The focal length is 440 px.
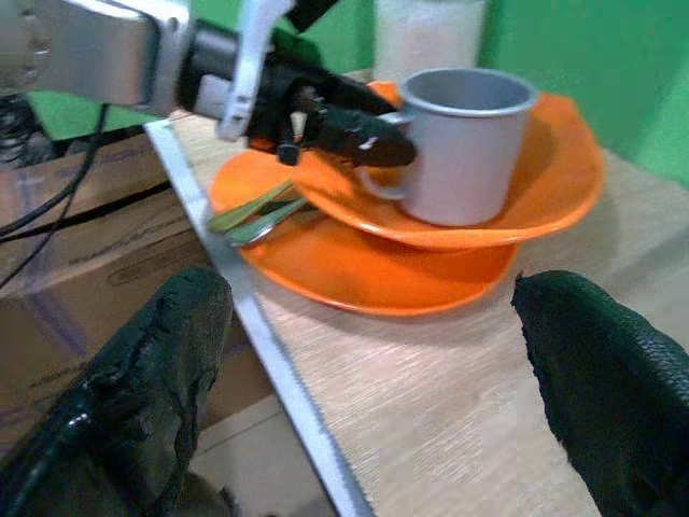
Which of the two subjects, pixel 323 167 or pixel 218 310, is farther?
pixel 323 167

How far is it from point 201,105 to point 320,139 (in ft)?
0.210

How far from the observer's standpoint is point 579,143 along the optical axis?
274mm

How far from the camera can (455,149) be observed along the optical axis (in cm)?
24.9

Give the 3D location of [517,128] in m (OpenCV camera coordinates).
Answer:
(0.098, -0.071, 0.247)

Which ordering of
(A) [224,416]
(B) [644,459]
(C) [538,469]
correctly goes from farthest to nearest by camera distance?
(A) [224,416]
(C) [538,469]
(B) [644,459]

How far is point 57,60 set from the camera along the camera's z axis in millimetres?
196

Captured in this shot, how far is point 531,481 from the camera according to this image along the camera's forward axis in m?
0.186

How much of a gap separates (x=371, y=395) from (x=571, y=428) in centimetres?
14.9

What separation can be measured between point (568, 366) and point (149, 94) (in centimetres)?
22.3

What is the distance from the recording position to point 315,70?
236mm

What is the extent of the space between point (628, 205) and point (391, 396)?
9.02 inches

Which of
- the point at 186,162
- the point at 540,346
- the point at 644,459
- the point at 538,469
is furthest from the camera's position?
the point at 186,162

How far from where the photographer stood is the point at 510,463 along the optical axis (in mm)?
191

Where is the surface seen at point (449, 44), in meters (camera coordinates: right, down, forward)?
(0.098, -0.196, 0.408)

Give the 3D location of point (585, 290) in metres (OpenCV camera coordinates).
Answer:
(0.044, 0.007, 0.080)

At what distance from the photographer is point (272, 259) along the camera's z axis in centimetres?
28.4

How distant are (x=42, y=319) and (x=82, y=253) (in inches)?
3.92

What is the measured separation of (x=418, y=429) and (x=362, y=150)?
0.485 ft

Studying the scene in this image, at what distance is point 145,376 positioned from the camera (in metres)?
0.064

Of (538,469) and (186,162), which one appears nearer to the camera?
(538,469)

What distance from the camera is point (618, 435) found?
0.066 m

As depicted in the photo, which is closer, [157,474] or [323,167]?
[157,474]
